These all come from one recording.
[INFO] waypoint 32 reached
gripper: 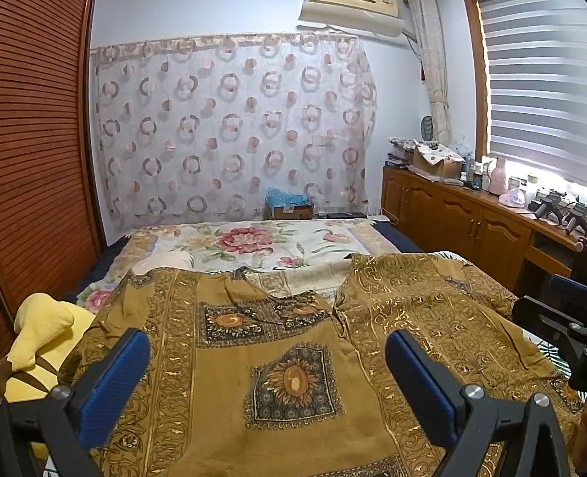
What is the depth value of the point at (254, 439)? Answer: The camera is separated from the point at (254, 439) by 18.6 centimeters.
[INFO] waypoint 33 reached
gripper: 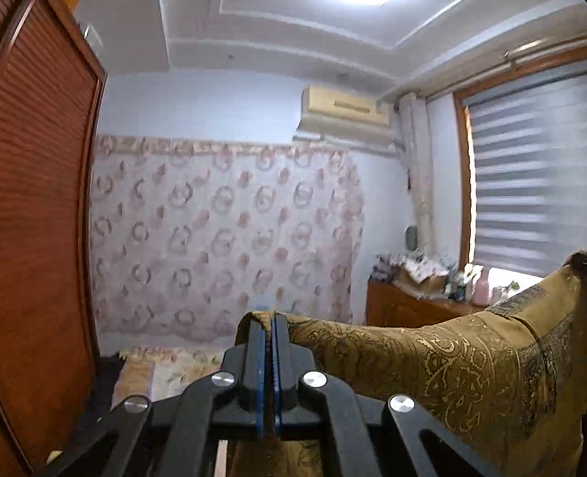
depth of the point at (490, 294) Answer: From the lens, the point at (490, 294) is about 151.5 centimeters away.
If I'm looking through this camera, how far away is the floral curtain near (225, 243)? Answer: The camera is separated from the floral curtain near (225, 243) by 209.2 centimeters.
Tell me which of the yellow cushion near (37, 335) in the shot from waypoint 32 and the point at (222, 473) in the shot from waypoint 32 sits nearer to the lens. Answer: Between the point at (222, 473) in the shot from waypoint 32 and the yellow cushion near (37, 335) in the shot from waypoint 32, the nearer to the camera turns out to be the point at (222, 473) in the shot from waypoint 32.
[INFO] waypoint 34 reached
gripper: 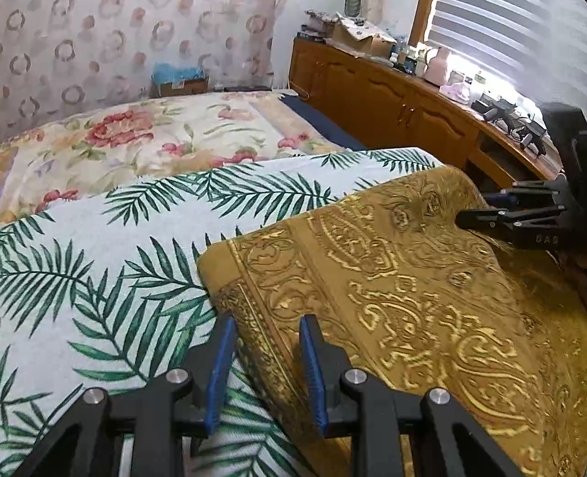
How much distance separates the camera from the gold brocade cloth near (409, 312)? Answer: Judging by eye, the gold brocade cloth near (409, 312) is 15.5 centimeters from the camera.
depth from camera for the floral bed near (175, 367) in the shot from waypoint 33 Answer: The distance from the camera to the floral bed near (175, 367) in the shot from waypoint 33 is 117.0 centimeters.
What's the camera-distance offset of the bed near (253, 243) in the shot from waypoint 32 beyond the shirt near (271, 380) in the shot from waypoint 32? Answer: The depth gap between the shirt near (271, 380) in the shot from waypoint 32 and the farther bed near (253, 243) in the shot from waypoint 32 is 106.1 centimeters.
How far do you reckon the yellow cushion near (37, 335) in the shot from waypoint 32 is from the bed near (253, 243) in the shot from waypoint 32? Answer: Between the yellow cushion near (37, 335) in the shot from waypoint 32 and the bed near (253, 243) in the shot from waypoint 32, the distance is 101.9 centimeters.
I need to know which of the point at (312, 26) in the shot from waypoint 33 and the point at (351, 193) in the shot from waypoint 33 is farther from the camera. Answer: Of the point at (312, 26) in the shot from waypoint 33 and the point at (351, 193) in the shot from waypoint 33, the one farther from the camera is the point at (351, 193) in the shot from waypoint 33.
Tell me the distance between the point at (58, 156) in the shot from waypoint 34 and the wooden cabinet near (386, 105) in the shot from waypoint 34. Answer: The 3D distance between the point at (58, 156) in the shot from waypoint 34 and the wooden cabinet near (386, 105) in the shot from waypoint 34 comes to 150.3 centimeters.
